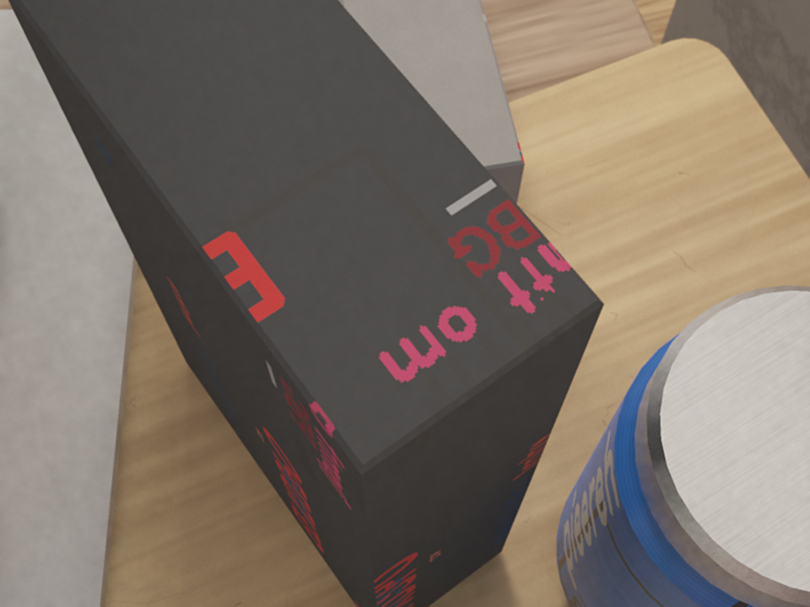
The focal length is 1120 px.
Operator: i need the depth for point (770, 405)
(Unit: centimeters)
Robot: 19.7 cm.
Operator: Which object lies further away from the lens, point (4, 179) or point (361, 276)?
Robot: Point (4, 179).
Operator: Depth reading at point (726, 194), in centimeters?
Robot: 34.4 cm.
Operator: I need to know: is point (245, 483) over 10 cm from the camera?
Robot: Yes.
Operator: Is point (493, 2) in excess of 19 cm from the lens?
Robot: Yes.
